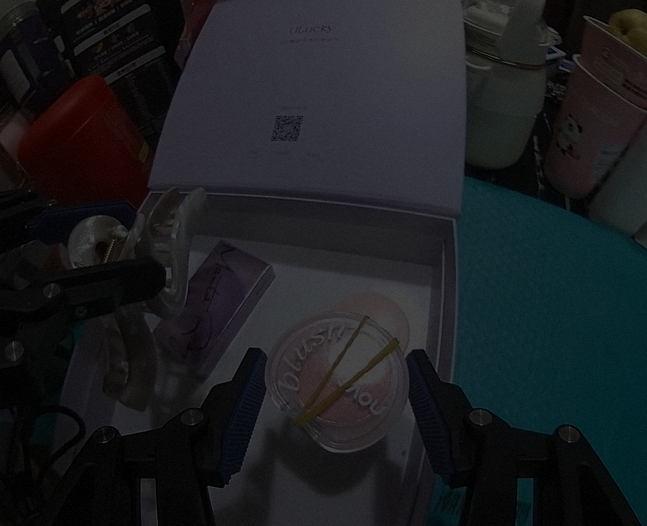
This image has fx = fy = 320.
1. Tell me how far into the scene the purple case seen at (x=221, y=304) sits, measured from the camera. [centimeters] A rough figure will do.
20 cm.
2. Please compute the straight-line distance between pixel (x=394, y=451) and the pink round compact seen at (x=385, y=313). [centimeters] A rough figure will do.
8 cm.
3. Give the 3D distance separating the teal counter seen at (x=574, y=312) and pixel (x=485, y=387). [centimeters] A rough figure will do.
9 cm.
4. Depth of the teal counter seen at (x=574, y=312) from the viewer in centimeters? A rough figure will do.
18 cm.
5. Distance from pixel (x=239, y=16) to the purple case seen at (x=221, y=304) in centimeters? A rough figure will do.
24 cm.
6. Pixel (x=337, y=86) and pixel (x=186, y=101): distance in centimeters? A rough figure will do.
12 cm.
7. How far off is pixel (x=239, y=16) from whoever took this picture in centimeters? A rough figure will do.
21 cm.
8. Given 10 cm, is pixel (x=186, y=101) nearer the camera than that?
No.
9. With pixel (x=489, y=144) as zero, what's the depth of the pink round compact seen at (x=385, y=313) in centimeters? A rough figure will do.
-5 cm.
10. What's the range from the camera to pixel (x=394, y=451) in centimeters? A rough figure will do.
16 cm.
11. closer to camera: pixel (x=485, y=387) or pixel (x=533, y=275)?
Pixel (x=485, y=387).
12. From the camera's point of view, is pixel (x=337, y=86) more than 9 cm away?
Yes.
